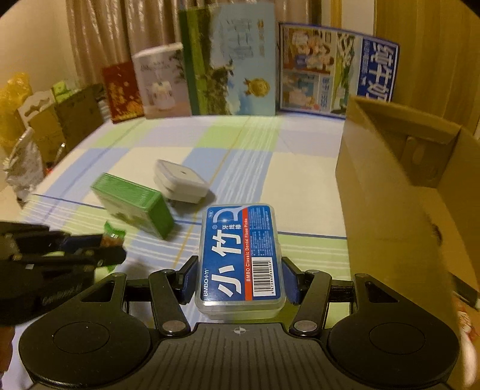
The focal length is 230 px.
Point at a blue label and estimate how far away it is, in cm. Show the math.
Position in the image: (240, 255)
Opposite edges: (202, 253), (275, 252)
Span in pixels = √((275 − 202)² + (253 − 252)²) = 73 px
Physical span ≈ 4.3 cm
Depth = focal length × physical span ÷ span in pixels = 230 × 4.3 ÷ 73 = 13.5 cm
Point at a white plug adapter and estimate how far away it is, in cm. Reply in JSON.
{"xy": [181, 180], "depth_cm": 25.2}
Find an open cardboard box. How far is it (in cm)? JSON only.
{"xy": [399, 180], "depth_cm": 11.4}
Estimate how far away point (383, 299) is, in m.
0.068
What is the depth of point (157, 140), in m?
0.435
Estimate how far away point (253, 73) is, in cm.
41.9
